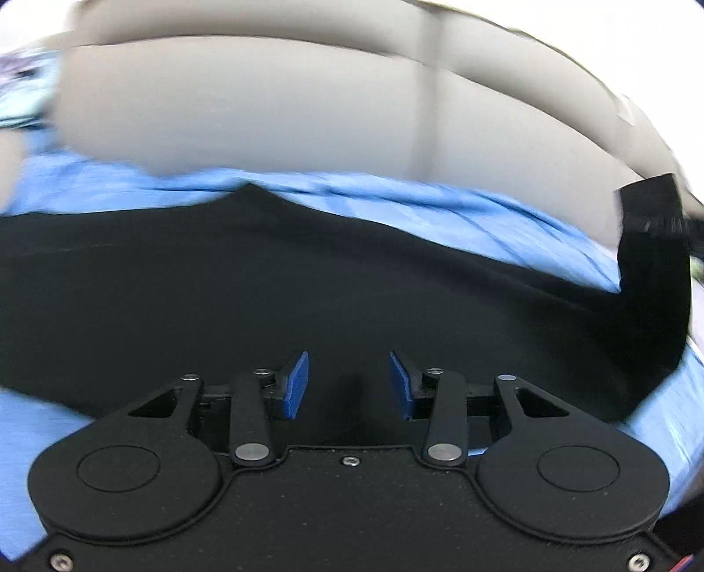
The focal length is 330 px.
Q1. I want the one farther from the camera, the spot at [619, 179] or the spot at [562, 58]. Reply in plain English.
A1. The spot at [619, 179].

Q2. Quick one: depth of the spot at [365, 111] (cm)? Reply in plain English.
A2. I'd estimate 46.5 centimetres.

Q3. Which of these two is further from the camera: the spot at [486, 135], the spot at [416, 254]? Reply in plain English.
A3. That's the spot at [486, 135].

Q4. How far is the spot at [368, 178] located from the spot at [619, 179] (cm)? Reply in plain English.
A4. Best guess: 76.1 centimetres.

